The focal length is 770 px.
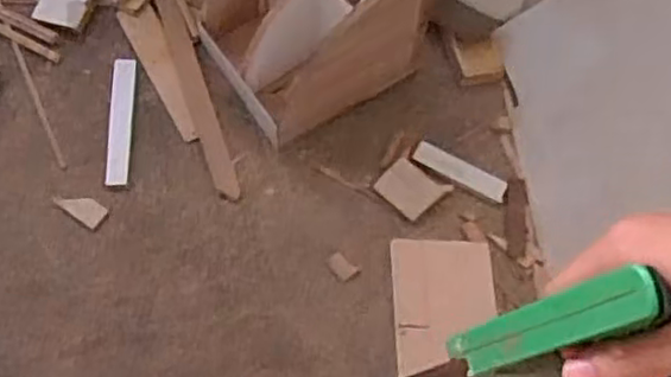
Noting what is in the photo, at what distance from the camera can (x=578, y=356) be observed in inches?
13.60

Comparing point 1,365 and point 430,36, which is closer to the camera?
point 1,365

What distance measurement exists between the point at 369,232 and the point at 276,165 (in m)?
0.213

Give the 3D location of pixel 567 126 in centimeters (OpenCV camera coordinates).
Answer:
(42.4, -11.7, 148.9)

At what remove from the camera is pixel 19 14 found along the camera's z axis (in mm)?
1466

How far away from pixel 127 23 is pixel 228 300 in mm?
599

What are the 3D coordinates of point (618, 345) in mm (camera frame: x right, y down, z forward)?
(114, 64, 334)

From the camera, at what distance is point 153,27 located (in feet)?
4.934

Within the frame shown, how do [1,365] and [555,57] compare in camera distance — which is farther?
[555,57]

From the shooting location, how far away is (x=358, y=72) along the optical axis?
1.463 m

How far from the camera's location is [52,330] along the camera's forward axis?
4.144ft

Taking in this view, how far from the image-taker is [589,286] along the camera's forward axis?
0.332 m

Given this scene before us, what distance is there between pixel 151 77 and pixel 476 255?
1.033m

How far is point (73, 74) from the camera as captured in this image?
57.90 inches

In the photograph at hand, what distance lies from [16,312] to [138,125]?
1.338ft

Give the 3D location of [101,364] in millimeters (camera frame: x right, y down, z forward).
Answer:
(-396, 299, 1272)

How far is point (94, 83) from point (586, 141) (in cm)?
93.7

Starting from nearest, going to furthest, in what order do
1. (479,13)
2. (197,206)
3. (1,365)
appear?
1. (1,365)
2. (197,206)
3. (479,13)

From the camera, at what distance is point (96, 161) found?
4.588ft

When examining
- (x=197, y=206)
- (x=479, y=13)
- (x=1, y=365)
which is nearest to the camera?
(x=1, y=365)

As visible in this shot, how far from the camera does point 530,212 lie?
4.675 feet

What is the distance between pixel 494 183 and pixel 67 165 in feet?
2.577
